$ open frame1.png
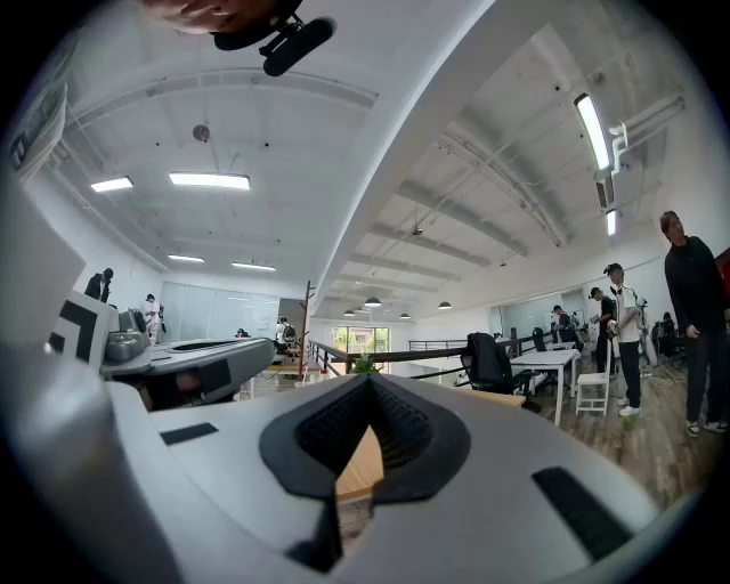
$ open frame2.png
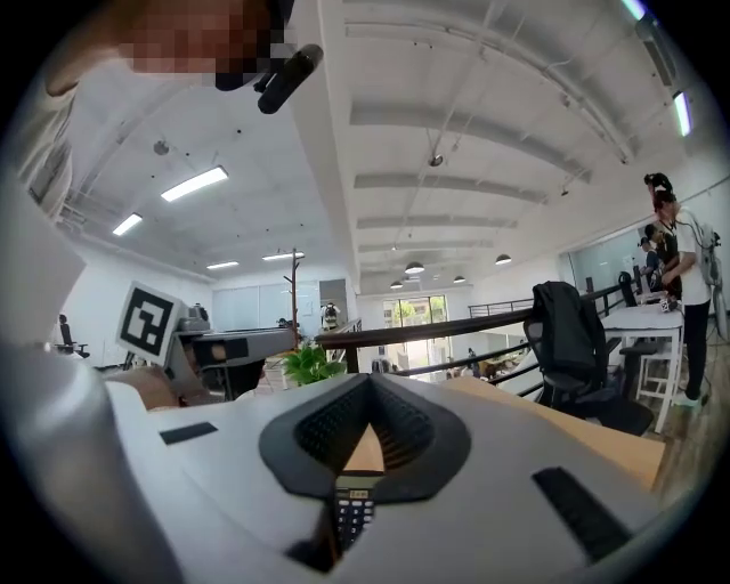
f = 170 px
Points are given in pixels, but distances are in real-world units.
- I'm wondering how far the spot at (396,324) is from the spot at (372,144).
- About 5.85 m.
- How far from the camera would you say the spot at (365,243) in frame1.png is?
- Around 4.74 m.
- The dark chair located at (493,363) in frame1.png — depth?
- That's 1.49 m.
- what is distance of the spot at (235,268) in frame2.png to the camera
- Around 5.47 m.
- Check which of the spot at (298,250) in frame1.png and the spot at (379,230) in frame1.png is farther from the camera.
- The spot at (298,250) in frame1.png is further.
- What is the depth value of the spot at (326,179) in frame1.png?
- About 2.67 m.
